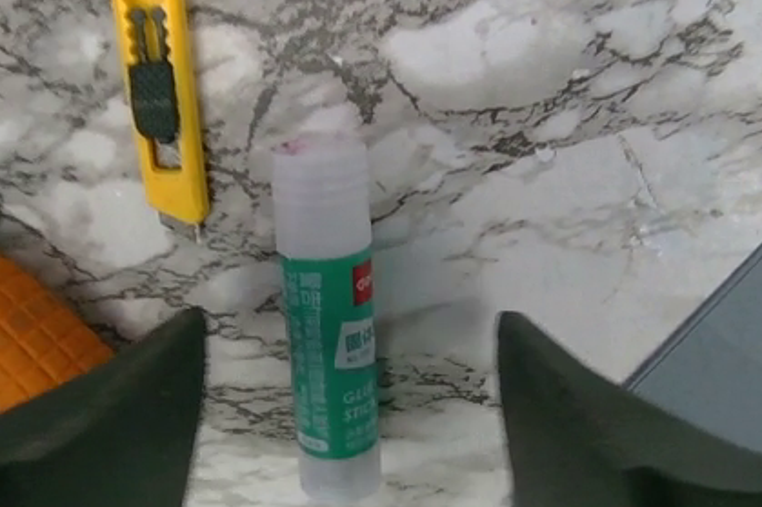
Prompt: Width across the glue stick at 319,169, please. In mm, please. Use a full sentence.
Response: The glue stick at 319,169 measures 18 mm across.

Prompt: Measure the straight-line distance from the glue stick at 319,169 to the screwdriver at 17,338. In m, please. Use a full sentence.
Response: The distance of the glue stick at 319,169 from the screwdriver at 17,338 is about 0.08 m.

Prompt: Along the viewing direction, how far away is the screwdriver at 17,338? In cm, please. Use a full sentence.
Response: The depth of the screwdriver at 17,338 is 15 cm.

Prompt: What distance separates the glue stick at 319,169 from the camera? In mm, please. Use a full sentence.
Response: The distance from the camera to the glue stick at 319,169 is 142 mm.

